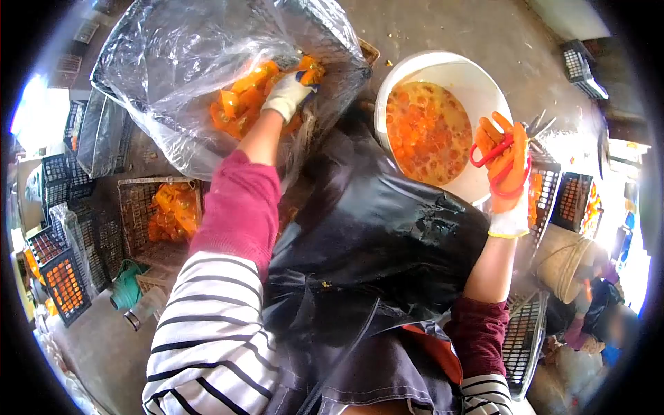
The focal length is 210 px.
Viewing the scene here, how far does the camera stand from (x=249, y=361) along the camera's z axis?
0.323ft

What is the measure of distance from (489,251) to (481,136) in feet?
0.593

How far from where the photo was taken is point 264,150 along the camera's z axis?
0.295 meters

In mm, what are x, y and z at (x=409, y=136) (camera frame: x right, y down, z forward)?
(185, -157, 475)

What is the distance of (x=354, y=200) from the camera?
0.885 ft

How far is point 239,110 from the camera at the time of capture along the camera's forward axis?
39.4 cm

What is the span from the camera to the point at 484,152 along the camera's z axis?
0.923 feet

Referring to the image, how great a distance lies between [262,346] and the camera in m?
0.117

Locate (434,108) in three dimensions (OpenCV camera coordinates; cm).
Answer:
(25.8, -23.9, 46.1)

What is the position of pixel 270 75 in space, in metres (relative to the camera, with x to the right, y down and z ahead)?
(-0.155, -0.310, 0.441)

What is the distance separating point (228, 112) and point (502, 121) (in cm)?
51.0

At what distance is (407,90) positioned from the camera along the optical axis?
45.4 centimetres

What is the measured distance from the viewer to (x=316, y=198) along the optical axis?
0.289 m

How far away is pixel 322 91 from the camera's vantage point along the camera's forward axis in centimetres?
42.3

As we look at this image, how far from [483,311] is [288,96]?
0.484m
